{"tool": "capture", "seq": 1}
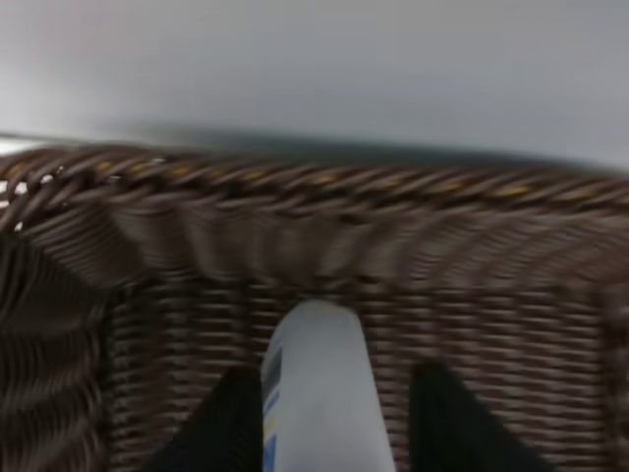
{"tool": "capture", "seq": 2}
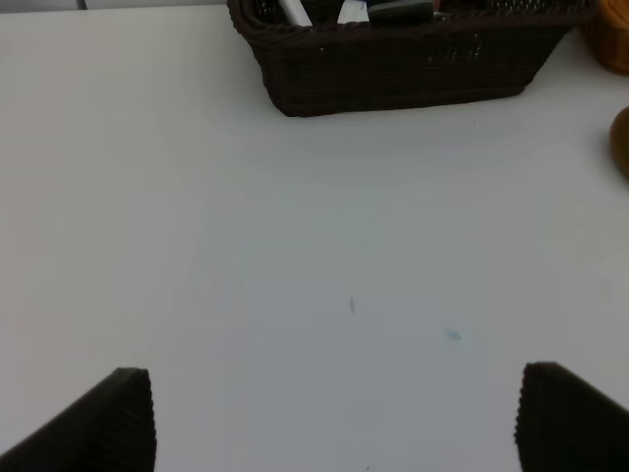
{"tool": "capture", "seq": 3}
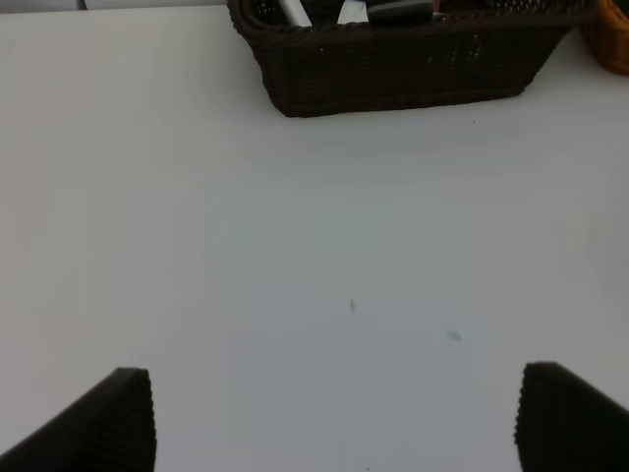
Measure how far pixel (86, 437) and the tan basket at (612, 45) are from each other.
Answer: 21.5 inches
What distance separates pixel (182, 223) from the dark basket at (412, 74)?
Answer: 8.3 inches
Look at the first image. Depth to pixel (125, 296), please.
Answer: 9.8 inches
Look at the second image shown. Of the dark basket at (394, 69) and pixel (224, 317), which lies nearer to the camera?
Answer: Pixel (224, 317)
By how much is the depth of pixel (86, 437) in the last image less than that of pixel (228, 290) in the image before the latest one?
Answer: 10.6 inches
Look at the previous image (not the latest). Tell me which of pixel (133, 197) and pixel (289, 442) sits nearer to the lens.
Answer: Pixel (289, 442)
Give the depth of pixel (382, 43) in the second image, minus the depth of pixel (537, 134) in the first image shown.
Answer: 5.6 inches
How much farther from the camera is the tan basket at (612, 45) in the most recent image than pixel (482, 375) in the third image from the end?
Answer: 9.4 inches
